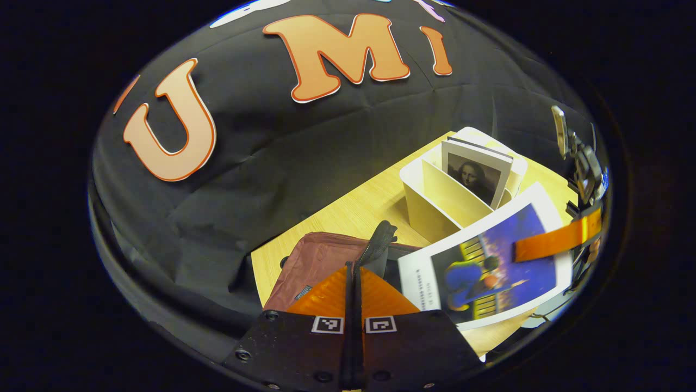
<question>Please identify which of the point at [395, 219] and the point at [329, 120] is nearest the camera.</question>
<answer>point at [329, 120]</answer>
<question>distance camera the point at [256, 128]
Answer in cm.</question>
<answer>32.5</answer>
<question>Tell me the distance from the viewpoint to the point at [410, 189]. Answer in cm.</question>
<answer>36.6</answer>
